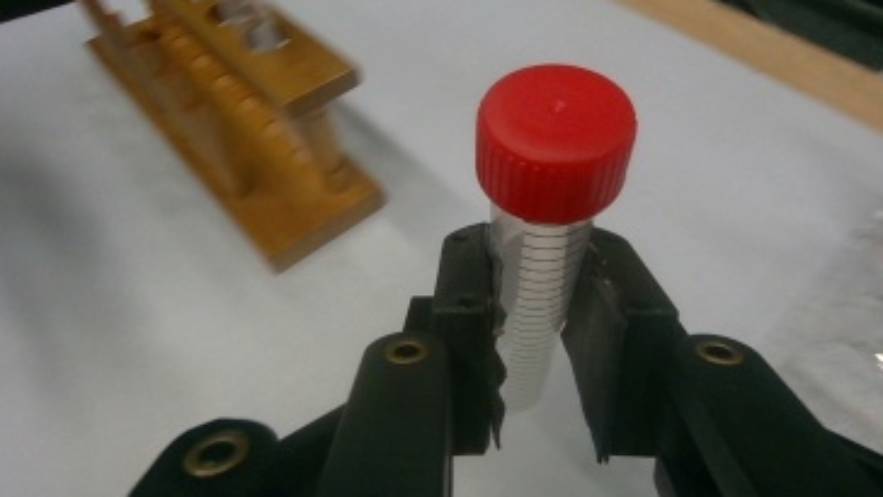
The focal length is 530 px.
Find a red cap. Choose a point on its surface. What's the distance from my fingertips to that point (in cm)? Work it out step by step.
Where the fingertips would meet: at (521, 272), depth ≈ 11.2 cm
Red cap: at (556, 122), depth ≈ 5.6 cm
Ahead = object depth - fingertip depth = 5.6 - 11.2 = -5.6 cm
Right of the fingertips ≈ -0.1 cm
Down from the fingertips ≈ -1.9 cm
Straight-line distance = √(ahead² + right² + down²) = √((-5.6)² + (-0.1)² + (-1.9)²) = 5.9 cm
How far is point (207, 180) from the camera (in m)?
0.274
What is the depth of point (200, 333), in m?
0.237
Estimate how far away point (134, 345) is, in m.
0.233
